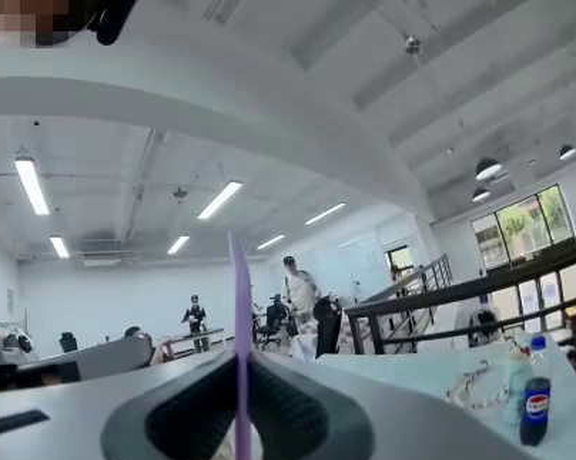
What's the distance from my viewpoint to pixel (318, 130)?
180.3 cm
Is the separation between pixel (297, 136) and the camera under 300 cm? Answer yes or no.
Yes
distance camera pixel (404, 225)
594.3 cm
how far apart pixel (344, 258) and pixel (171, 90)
561.3 cm
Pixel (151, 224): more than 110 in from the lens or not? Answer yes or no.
Yes
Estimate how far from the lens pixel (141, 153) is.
250.8 cm
